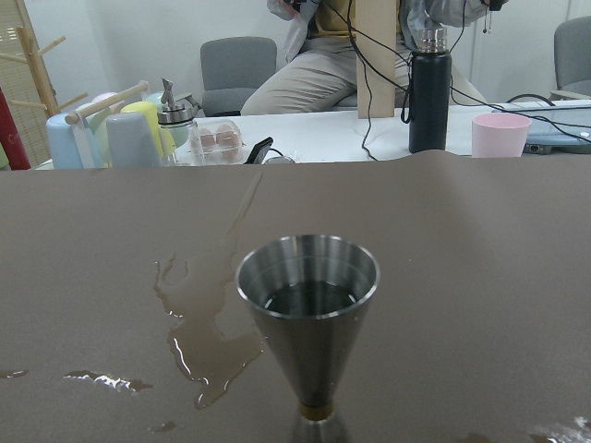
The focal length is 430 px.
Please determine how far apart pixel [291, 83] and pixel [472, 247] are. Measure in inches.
It's about 43.3 inches.
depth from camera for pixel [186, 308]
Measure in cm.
31.5 centimetres, roughly.
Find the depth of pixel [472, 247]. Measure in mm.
Maybe 354 millimetres.
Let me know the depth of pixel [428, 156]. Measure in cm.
Looks like 52.7 centimetres.
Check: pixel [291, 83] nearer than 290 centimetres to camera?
Yes.
